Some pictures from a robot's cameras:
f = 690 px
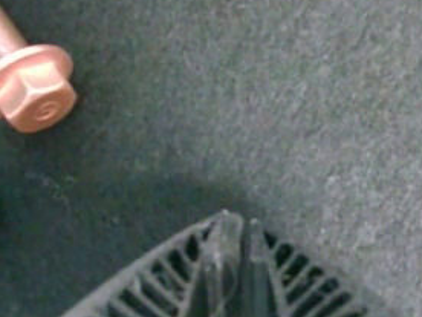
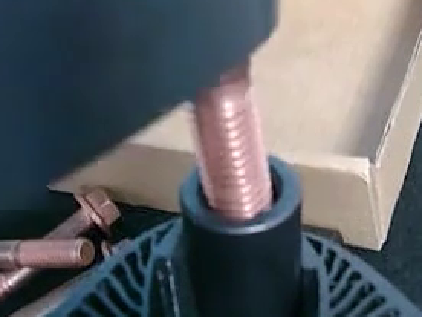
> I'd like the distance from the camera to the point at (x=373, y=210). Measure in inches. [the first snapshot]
5.3 inches
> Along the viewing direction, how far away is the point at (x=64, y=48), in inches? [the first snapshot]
6.1 inches
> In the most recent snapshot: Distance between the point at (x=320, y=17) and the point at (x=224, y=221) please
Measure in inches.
9.3 inches
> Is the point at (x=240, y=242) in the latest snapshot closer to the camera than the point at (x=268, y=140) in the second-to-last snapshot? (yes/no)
yes
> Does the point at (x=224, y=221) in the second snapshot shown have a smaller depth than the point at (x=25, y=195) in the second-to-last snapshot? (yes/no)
yes
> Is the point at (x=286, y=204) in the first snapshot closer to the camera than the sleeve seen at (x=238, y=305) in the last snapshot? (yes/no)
no
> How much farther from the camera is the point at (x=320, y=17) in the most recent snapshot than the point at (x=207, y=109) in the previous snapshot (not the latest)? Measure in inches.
7.1 inches
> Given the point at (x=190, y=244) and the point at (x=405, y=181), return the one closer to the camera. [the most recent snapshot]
the point at (x=190, y=244)
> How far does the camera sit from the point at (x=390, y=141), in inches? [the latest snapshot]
8.8 inches
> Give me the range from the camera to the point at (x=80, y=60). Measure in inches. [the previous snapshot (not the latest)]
6.1 inches
